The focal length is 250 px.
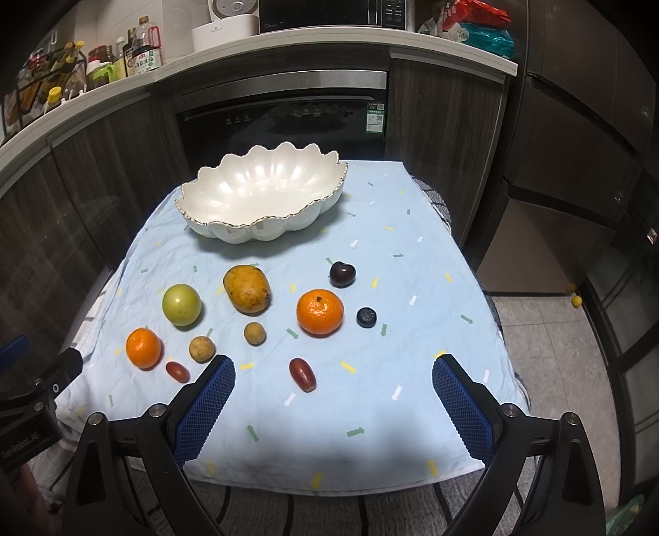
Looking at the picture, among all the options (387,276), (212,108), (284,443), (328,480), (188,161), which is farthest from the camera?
(188,161)

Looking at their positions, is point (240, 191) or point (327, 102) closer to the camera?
point (240, 191)

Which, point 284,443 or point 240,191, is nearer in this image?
point 284,443

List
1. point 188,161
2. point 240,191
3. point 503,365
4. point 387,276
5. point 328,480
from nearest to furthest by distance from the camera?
1. point 328,480
2. point 503,365
3. point 387,276
4. point 240,191
5. point 188,161

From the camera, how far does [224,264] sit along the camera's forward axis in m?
0.330

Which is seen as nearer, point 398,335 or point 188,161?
point 398,335

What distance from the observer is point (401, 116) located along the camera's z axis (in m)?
0.526

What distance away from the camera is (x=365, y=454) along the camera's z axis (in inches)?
6.89

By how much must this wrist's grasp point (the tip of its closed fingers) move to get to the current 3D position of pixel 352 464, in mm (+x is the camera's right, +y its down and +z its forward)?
(15, 111, 40)

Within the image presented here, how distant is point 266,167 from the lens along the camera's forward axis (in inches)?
18.23

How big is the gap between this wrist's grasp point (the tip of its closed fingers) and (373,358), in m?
0.118

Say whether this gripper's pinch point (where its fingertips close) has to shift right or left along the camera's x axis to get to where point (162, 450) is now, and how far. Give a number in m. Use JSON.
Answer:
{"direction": "left", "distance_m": 0.047}

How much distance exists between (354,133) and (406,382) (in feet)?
1.956

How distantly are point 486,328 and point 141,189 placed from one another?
78.0 cm

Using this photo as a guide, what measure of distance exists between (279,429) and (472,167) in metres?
0.767

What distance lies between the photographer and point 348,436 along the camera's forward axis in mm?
186

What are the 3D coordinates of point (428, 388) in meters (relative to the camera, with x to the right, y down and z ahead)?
(0.088, 0.097, 0.210)

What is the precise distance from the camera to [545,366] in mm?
657

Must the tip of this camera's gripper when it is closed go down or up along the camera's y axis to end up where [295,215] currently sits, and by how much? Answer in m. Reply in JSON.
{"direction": "up", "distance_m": 0.118}

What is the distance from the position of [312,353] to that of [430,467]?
155 mm

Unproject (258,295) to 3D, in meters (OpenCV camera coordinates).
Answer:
(-0.078, 0.013, 0.258)

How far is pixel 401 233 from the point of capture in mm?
358

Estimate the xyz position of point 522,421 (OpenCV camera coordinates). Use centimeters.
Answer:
(6.0, 4.3, 5.5)

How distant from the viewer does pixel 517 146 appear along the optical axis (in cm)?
46.0

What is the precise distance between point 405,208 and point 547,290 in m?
0.915

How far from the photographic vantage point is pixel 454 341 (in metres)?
0.240
